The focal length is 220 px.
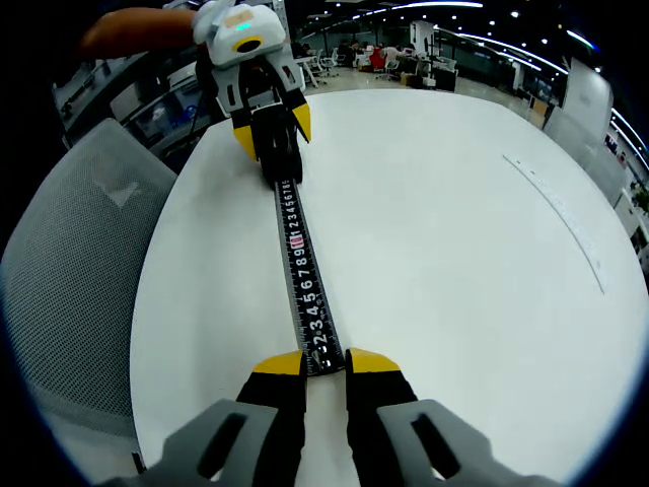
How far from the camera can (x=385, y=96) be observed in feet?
1.483

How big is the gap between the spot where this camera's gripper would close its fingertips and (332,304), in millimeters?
35

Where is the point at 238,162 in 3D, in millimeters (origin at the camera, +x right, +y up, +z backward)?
(-140, 138, -294)

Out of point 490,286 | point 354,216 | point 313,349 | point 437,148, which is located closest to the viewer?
point 313,349

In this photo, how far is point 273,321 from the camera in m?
0.148

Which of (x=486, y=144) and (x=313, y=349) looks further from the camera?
(x=486, y=144)

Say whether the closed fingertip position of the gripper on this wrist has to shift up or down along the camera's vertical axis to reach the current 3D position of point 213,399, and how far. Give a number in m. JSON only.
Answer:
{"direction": "down", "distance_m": 0.047}

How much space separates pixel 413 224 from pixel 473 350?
122 millimetres

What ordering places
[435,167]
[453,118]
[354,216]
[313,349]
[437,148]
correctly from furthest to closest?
[453,118], [437,148], [435,167], [354,216], [313,349]

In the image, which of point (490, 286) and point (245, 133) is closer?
point (490, 286)

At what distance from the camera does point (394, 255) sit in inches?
6.71

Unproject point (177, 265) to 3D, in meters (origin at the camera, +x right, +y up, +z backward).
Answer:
(-0.161, -0.015, -0.188)

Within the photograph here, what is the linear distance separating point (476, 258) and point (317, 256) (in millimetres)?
142

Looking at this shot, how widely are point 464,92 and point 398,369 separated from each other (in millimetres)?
5455

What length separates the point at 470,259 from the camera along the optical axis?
0.523 ft

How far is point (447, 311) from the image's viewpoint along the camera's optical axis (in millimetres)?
137

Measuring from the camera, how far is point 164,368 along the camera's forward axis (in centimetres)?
12.5

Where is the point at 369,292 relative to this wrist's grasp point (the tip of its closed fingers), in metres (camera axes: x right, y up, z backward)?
(0.026, 0.031, -0.029)

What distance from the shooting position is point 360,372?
0.082 meters

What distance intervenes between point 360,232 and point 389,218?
0.109 feet

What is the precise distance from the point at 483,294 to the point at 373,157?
209 mm

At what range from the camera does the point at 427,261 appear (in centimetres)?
16.4

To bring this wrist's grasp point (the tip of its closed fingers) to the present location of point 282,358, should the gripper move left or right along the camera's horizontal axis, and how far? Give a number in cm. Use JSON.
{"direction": "left", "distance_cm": 2.6}

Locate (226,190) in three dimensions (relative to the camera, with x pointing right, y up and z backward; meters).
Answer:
(-0.134, 0.080, -0.252)

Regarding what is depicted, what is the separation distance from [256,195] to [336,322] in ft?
0.566

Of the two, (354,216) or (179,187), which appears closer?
(354,216)

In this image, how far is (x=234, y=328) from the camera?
146 mm
